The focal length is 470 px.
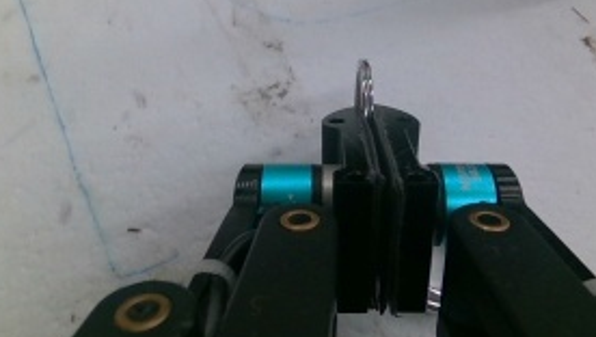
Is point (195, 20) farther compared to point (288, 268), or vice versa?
point (195, 20)

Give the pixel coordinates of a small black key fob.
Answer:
(368, 98)

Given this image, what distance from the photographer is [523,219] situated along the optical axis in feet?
0.24

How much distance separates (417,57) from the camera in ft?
0.48

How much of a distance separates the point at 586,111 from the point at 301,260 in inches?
5.02

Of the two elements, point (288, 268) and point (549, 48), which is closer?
point (288, 268)

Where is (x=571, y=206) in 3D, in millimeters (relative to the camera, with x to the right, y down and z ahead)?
(78, 11, 129)

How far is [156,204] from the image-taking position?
113 mm

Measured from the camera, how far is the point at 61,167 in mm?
114

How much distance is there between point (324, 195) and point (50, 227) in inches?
2.52

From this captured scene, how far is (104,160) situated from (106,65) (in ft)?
0.10

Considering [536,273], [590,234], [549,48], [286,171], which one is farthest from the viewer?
[549,48]

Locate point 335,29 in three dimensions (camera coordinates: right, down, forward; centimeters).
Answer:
(1.2, -4.4, 14.6)

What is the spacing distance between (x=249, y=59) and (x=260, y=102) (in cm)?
1.5

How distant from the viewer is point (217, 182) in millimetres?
117

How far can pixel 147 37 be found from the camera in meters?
0.14

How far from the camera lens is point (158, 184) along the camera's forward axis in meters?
0.12

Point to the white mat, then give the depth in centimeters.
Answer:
(85, 46), 13.0 centimeters

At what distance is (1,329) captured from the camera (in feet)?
0.32
